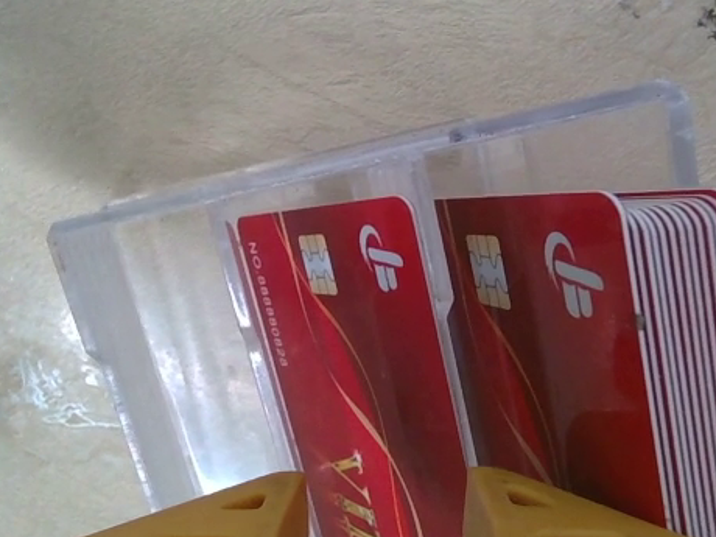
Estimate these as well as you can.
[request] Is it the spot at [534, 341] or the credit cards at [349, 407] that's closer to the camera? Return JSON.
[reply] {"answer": "spot at [534, 341]"}
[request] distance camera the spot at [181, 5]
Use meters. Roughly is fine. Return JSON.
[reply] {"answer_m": 0.15}
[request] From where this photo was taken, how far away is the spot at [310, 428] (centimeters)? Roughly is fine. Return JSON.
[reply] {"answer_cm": 13}
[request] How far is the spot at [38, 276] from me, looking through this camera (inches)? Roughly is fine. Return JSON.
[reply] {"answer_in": 7}
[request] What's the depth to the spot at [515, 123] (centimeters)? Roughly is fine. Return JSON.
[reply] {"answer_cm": 14}
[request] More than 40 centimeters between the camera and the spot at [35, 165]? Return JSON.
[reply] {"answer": false}
